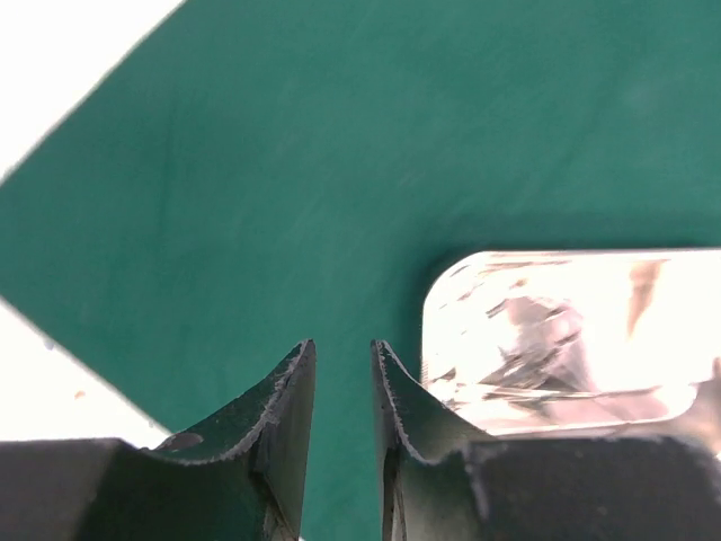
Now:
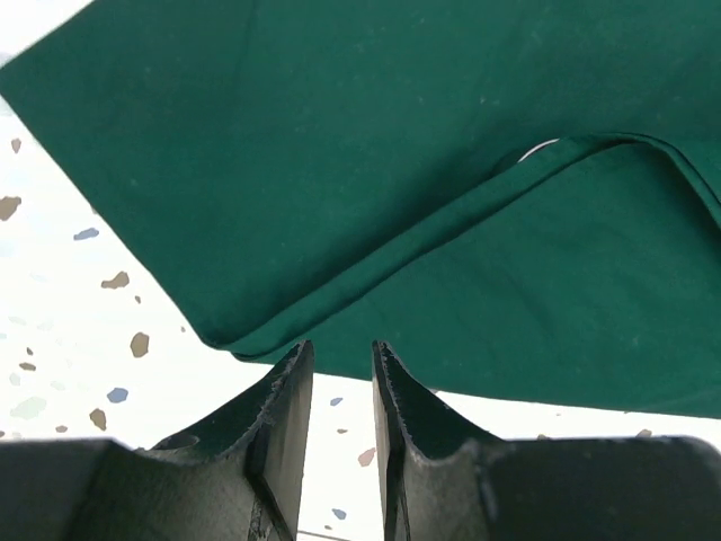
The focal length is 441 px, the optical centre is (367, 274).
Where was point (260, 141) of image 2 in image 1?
[194, 250]
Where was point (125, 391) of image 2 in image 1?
hidden
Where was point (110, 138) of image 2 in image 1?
[51, 269]
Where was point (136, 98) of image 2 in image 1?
[70, 230]
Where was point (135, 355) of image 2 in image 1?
hidden
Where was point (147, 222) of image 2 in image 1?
[97, 341]
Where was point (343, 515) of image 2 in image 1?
out of view
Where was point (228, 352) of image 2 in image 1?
hidden
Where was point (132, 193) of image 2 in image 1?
[79, 316]
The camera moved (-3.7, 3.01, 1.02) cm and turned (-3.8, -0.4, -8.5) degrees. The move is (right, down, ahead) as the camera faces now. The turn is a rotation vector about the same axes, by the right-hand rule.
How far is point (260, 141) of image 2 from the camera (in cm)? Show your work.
In image 1: (194, 250)
Lens distortion: small
With the camera's turn undone = (194, 250) rotated by (3.8, 0.4, 8.5) degrees = (204, 195)
Parallax in x = 204 − 260 = -56 px
Pixels from centre = 204 − 367 = -163 px
Depth = (focal length × move right − pixels from centre × move ahead) / parallax = (441 × (-3.7) − (-163) × 1.02) / (-56) = (-1631.7 − (-166.26)) / (-56) = -1465.44 / (-56) = 26.2 cm
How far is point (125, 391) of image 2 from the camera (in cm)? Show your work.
In image 1: hidden, so can't triangulate
Estimated depth ≈ 30.8 cm
